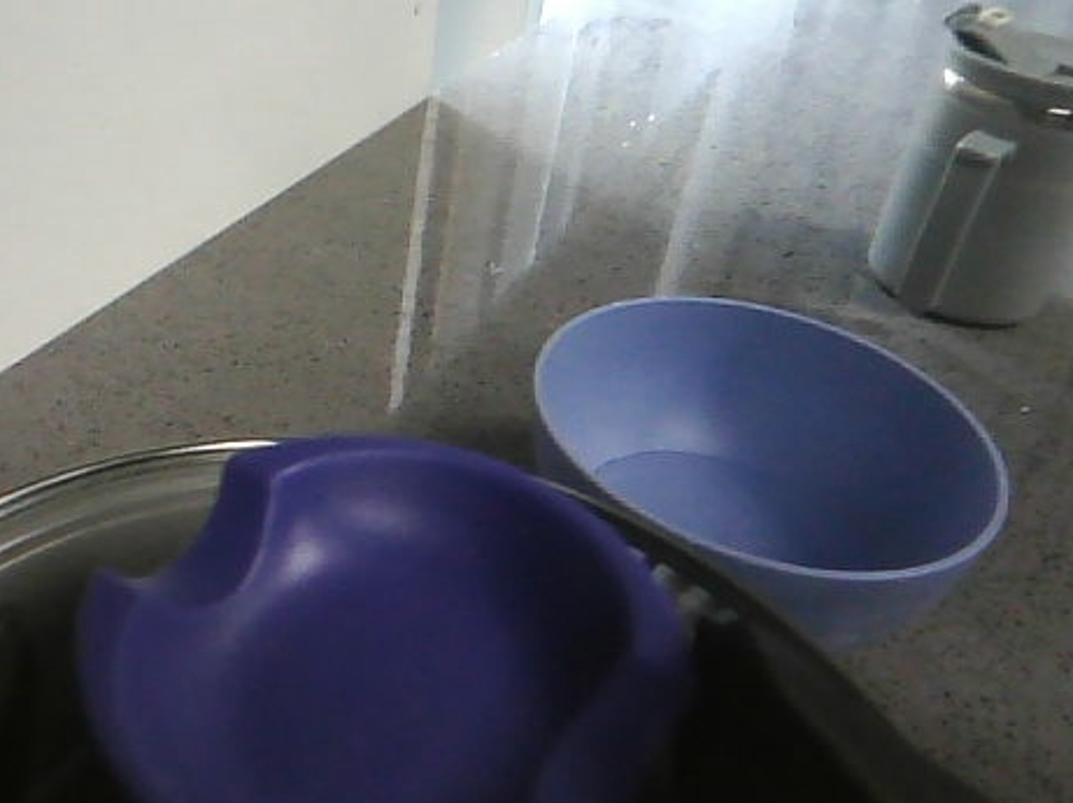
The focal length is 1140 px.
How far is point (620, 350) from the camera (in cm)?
43.2
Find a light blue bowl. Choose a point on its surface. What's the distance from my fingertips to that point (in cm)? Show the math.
Where the fingertips would meet: pixel (363, 689), depth ~ 11.6 cm
Light blue bowl: pixel (813, 466), depth ~ 43.4 cm
Ahead = object depth - fingertip depth = 43.4 - 11.6 = 31.8 cm
Right of the fingertips ~ 16.8 cm
Down from the fingertips ~ 0.6 cm
Distance = sqrt(ahead**2 + right**2 + down**2) = sqrt(31.8**2 + 16.8**2 + 0.6**2) = 36.0 cm
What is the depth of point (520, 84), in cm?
78.0
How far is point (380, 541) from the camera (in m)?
0.136
